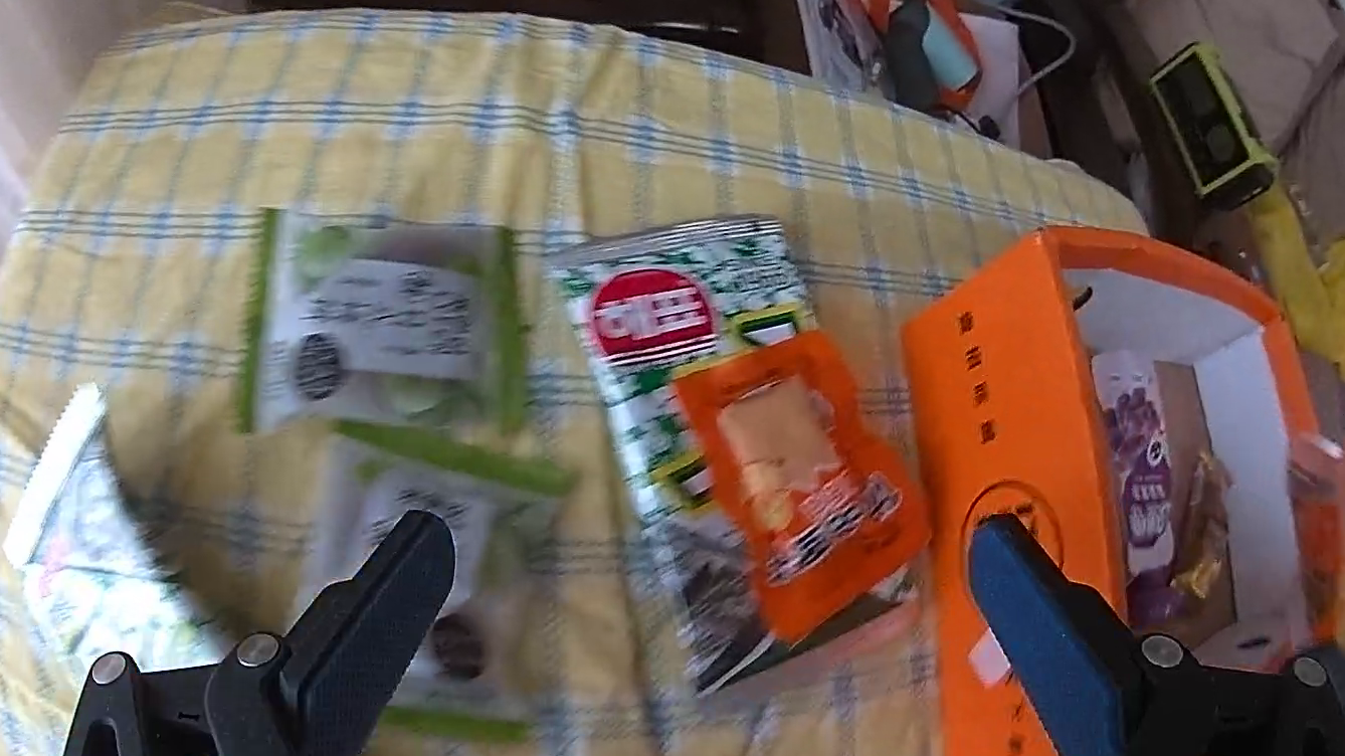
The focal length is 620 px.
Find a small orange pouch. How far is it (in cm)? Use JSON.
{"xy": [829, 511], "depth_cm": 16.1}
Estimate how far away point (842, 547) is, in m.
0.16
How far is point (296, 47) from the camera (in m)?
0.18
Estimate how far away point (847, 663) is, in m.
0.17
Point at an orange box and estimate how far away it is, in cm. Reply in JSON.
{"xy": [997, 357], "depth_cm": 17.0}
